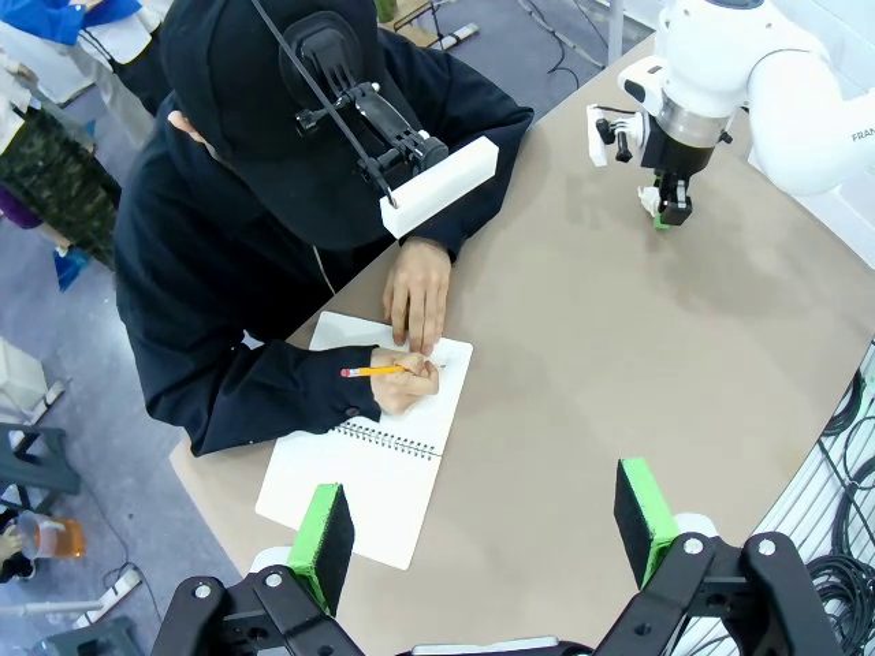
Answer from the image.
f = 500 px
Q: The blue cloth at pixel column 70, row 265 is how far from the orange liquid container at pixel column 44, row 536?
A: 131.8 centimeters
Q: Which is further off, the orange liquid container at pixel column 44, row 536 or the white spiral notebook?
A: the orange liquid container
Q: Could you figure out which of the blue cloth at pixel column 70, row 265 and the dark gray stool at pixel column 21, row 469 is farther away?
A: the blue cloth
